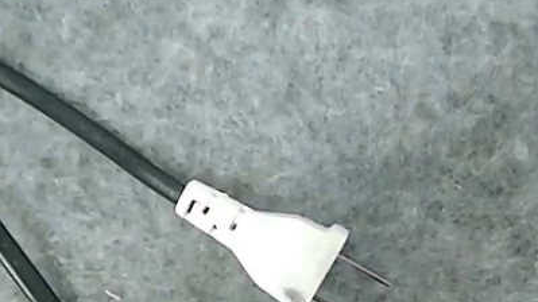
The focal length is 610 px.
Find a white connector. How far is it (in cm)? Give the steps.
Position in the image: (286, 252)
Edges: (267, 292), (291, 215)
Size in pixels = sqrt((291 - 267)^2 + (292 - 215)^2) = 81 px
Physical size ≈ 1.9 cm
Distance from the camera = focal length * physical size / size in pixels = 610 * 1.9 / 81 = 14.3 cm
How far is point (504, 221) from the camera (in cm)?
15.6
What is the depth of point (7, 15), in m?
0.14
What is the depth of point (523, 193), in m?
0.15
